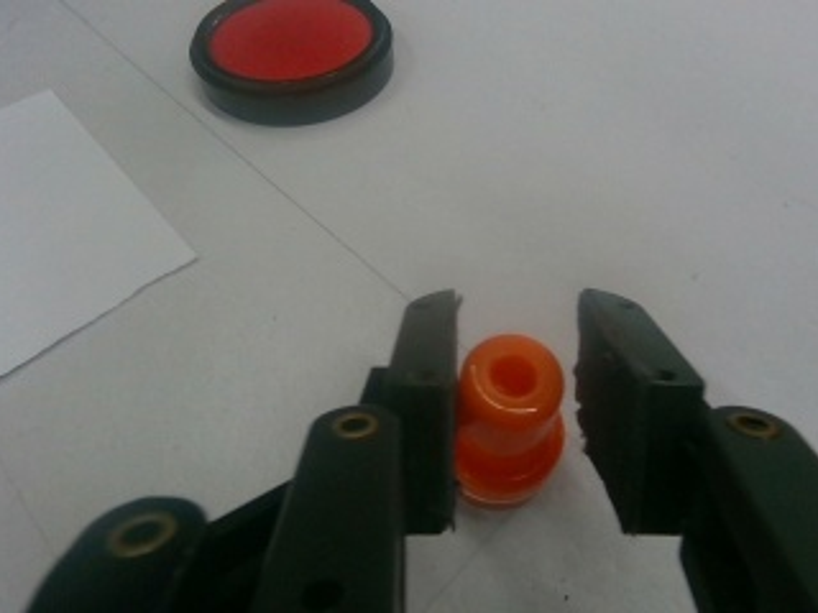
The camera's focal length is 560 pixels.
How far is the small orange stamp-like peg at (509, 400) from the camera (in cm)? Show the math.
Physical span ≈ 2.8 cm
Opposite edges: (509, 335), (509, 504)
Span in pixels = 504 − 335 = 169 px
Depth = focal length × physical span ÷ span in pixels = 560 × 2.8 ÷ 169 = 9.3 cm
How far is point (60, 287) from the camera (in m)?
0.147
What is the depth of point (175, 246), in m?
0.155
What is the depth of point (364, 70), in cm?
18.2
